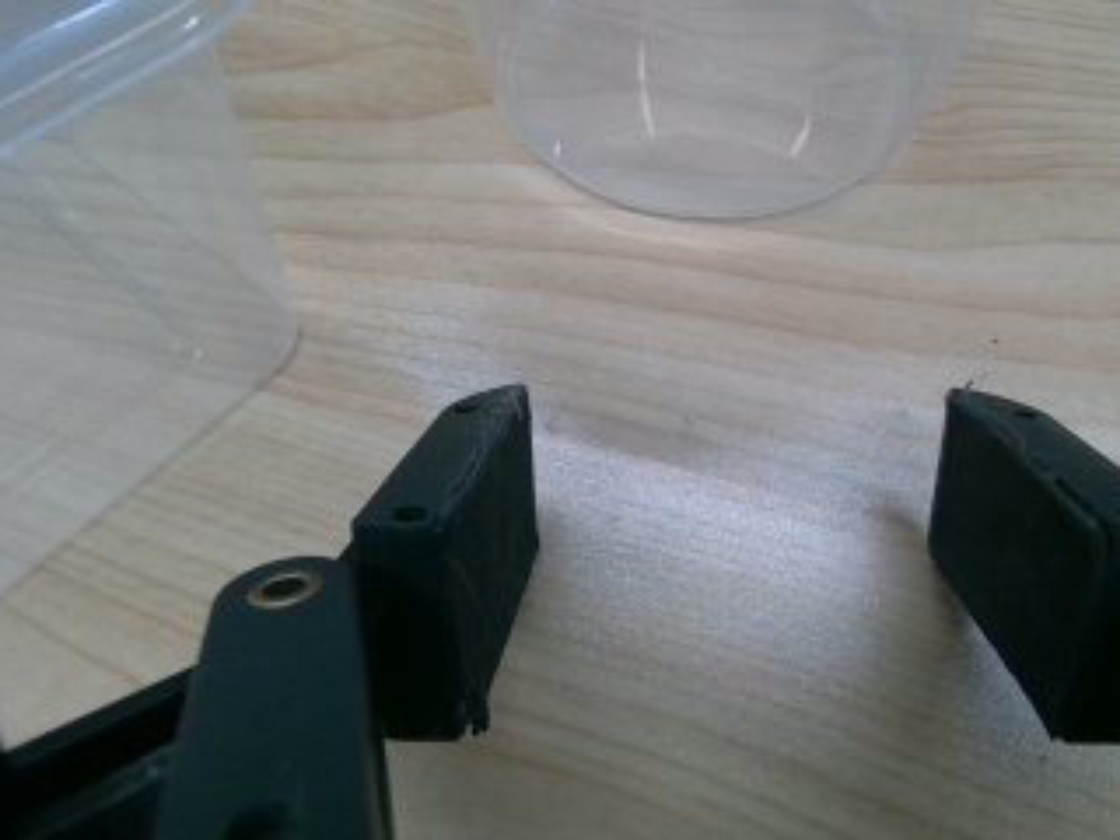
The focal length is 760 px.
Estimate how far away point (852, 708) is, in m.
0.097
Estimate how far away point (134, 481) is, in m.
0.110
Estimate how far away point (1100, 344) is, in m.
0.126
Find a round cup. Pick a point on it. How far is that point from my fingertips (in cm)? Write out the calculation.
Where the fingertips would meet: at (734, 464), depth ≈ 11.2 cm
Round cup: at (715, 110), depth ≈ 15.2 cm
Forward = object depth − fingertip depth = 15.2 − 11.2 = 4.0 cm
Right of the fingertips ≈ 0.0 cm
Down from the fingertips ≈ -6.8 cm
Total distance = √(forward² + right² + down²) = √(4.0² + 0.0² + (-6.8)²) = 7.9 cm
